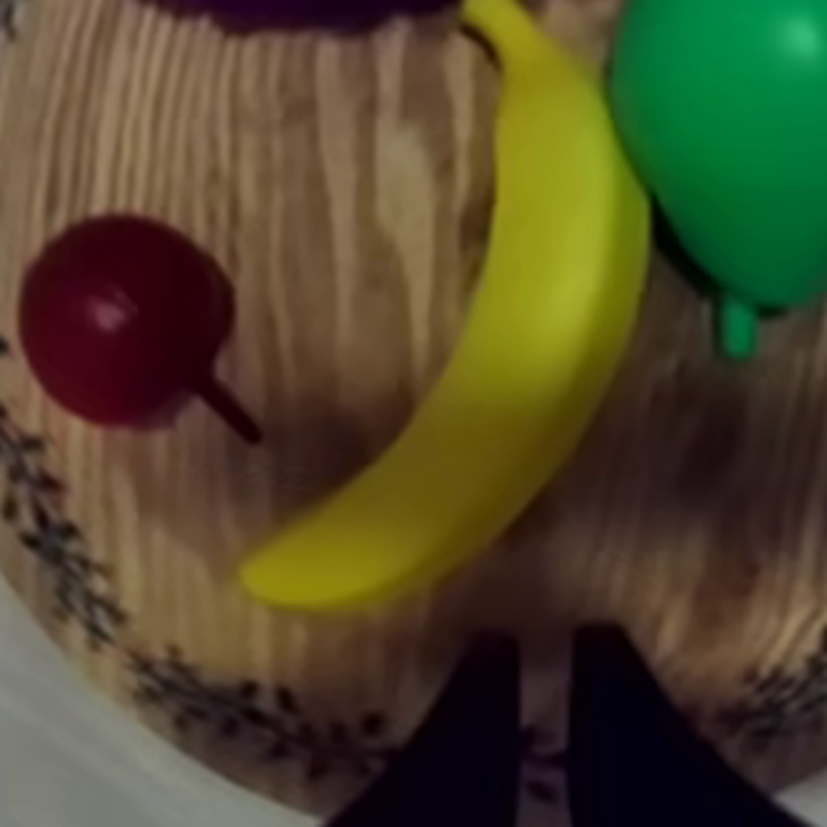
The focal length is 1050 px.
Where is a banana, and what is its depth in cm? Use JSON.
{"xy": [460, 474], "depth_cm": 22.5}
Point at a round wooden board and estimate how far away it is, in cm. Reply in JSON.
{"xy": [801, 509], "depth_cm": 25.0}
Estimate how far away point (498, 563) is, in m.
0.27
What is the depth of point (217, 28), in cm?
25.4
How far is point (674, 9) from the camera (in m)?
0.19
